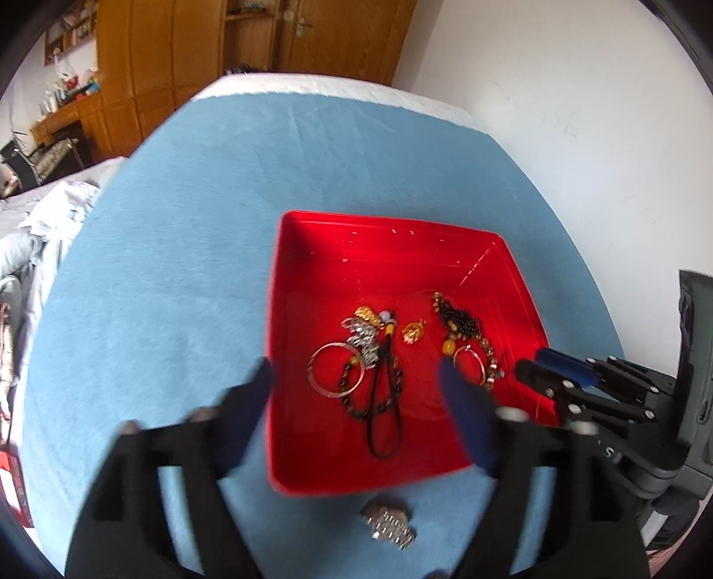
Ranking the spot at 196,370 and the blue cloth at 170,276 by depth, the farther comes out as the blue cloth at 170,276.
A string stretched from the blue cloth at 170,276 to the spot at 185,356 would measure 9.6 cm.
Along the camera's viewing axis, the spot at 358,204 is 36.1 cm out.
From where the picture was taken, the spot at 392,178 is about 41.8 cm away.
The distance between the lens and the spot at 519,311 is 25.8 cm.
